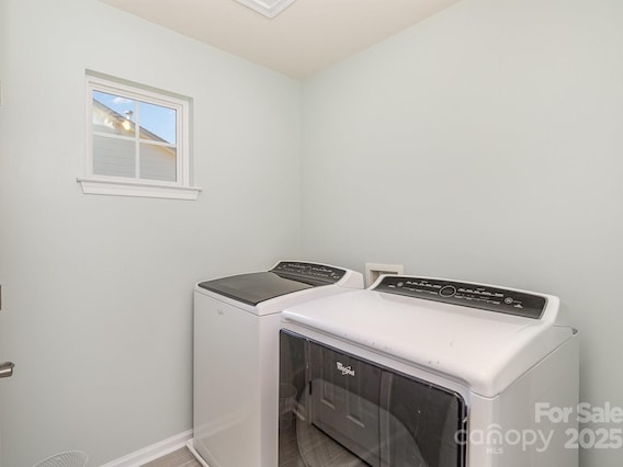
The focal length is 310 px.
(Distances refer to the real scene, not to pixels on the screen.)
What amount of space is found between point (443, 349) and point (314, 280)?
3.18 feet

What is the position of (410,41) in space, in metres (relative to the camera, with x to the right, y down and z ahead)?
(0.54, -1.06, 1.74)

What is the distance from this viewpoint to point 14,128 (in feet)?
4.23

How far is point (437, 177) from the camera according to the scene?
164 centimetres

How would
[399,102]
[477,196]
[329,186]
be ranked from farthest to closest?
[329,186], [399,102], [477,196]

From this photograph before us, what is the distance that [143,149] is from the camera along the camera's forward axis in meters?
1.76

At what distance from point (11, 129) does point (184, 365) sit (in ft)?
4.76

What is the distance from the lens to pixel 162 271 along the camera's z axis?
67.8 inches

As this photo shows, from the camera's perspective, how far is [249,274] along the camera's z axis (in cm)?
193

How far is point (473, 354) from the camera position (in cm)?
79

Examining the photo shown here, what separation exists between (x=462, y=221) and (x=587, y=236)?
1.49ft

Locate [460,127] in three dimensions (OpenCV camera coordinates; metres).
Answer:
(0.72, -0.52, 1.56)

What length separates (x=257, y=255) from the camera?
215 centimetres

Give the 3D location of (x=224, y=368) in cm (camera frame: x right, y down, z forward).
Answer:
(-43, 67, 151)

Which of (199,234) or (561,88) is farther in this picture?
(199,234)

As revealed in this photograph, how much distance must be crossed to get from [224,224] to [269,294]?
29.2 inches

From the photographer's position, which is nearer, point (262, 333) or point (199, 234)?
point (262, 333)

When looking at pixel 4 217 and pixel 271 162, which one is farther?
pixel 271 162

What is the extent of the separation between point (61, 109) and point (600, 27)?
7.36 feet

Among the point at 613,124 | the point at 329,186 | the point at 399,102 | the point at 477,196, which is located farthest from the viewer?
the point at 329,186

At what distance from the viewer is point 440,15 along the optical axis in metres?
1.62

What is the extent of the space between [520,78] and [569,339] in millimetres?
1058

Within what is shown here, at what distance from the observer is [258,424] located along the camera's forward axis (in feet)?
4.28
